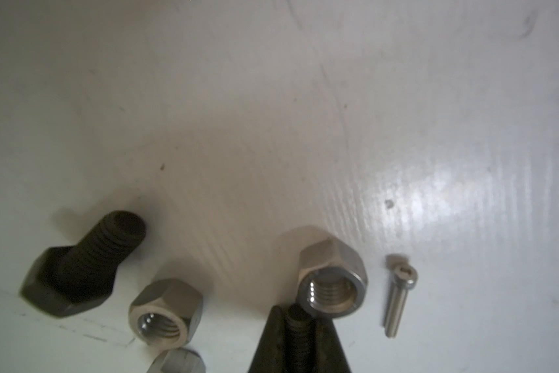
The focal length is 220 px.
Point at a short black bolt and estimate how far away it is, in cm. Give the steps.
Pixel: (69, 282)
Edges: (75, 245), (106, 299)
Size in the image = √((106 - 75)² + (299 - 245)²) = 62 px
Physical size ≈ 2.2 cm
Depth = focal length × physical size / size in the image = 220 × 2.2 / 62 = 7.8 cm
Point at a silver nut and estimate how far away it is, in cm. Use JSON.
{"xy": [165, 310], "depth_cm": 8.2}
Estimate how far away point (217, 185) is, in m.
0.08
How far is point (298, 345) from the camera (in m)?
0.08
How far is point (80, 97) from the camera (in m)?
0.07
